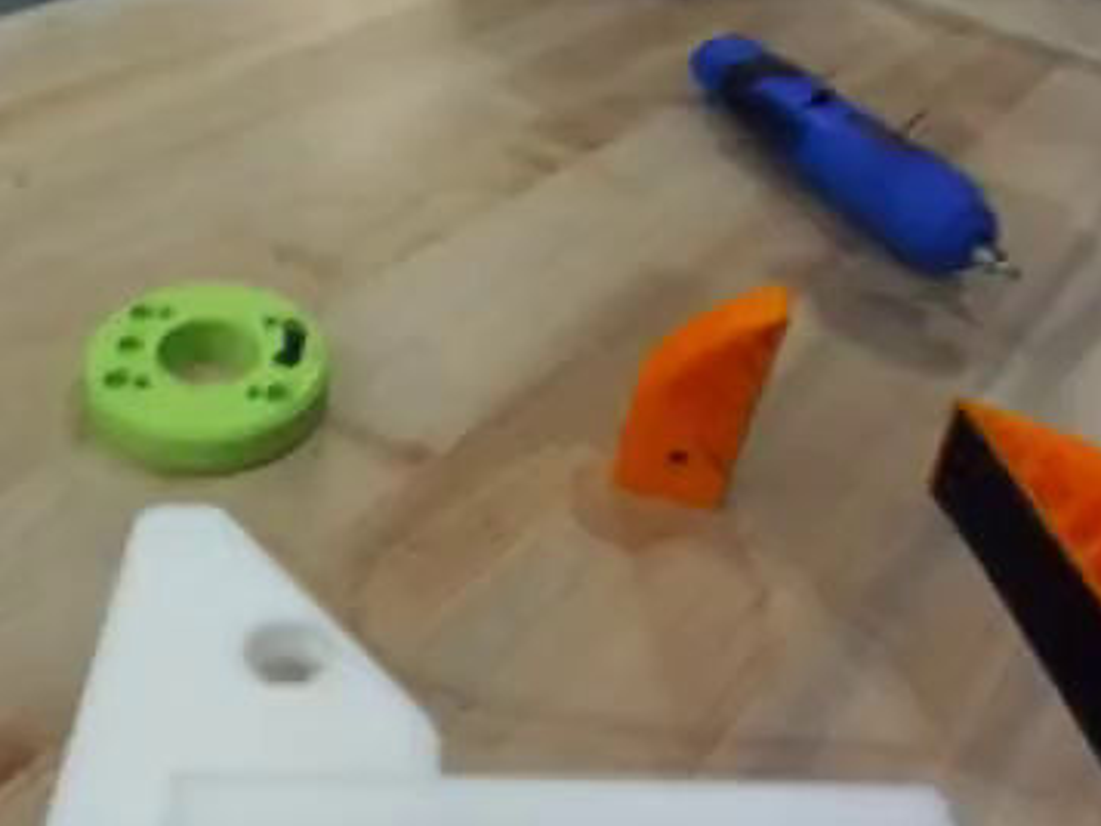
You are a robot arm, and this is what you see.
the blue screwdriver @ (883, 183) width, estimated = 4 centimeters.
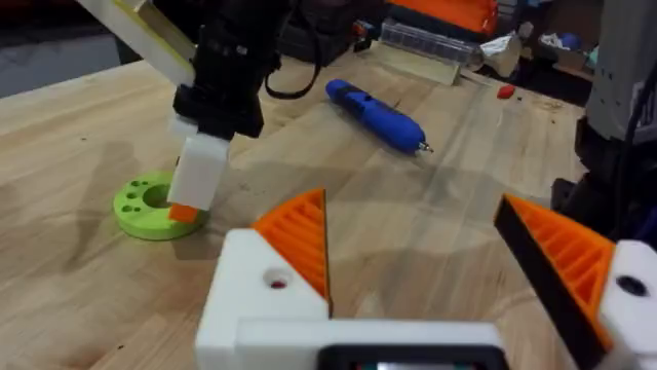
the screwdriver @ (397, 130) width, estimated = 4 centimeters.
